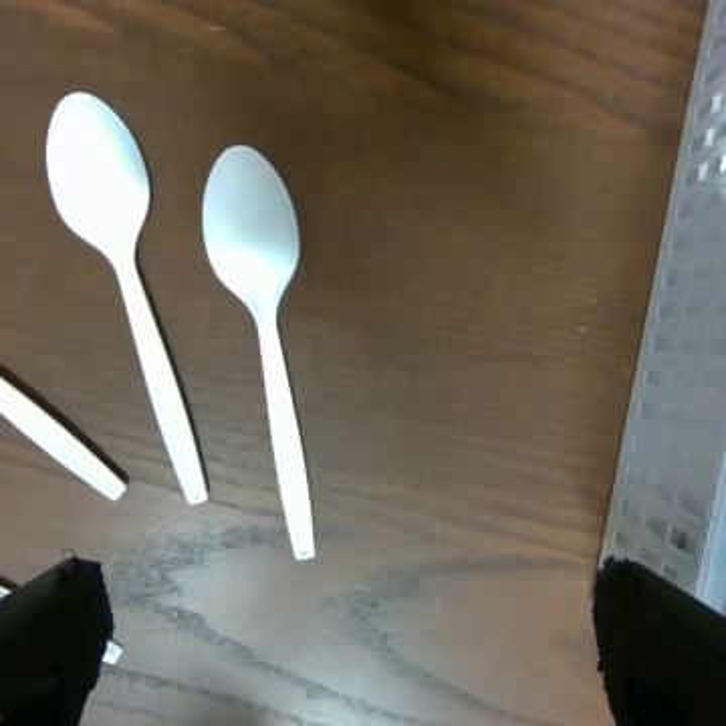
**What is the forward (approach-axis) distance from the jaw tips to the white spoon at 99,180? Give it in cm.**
19.4 cm

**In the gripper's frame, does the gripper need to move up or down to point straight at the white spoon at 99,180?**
Up

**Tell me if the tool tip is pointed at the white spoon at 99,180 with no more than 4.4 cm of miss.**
No

